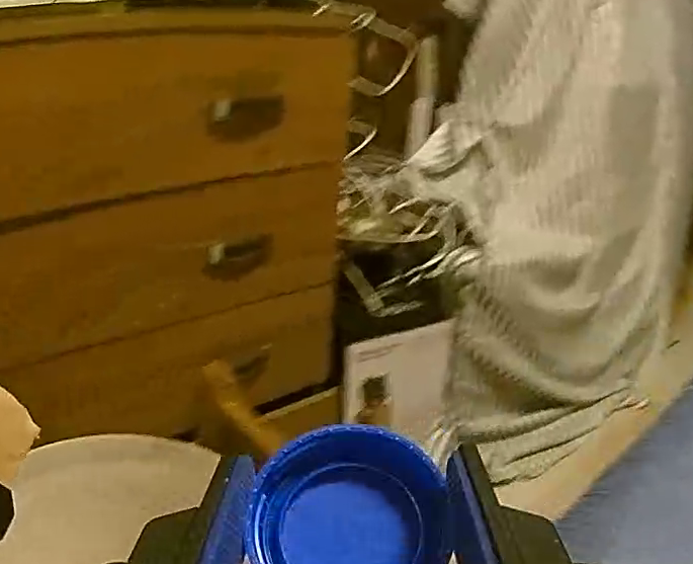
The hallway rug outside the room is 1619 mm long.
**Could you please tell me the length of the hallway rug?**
1619 mm

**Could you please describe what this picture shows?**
A gripper holds a round blue plastic cap in front of a wooden chest of drawers, with a pale draped cloth and some tangled white strips or cords beside it.

**What distance separates the surface at x=414, y=259 from the blue cap at x=348, y=527?**
1.112 m.

**Tell me the distance from the camera to the surface at x=535, y=397.**
1.389 m.

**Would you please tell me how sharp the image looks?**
Somewhat blurry

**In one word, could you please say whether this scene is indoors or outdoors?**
Indoors

**Identify the one closer to the camera: the surface at x=461, y=430 or the blue cap at x=348, y=527.**
The blue cap at x=348, y=527.

**Estimate how far from the lens the surface at x=414, y=259 is.**
1.223 m.

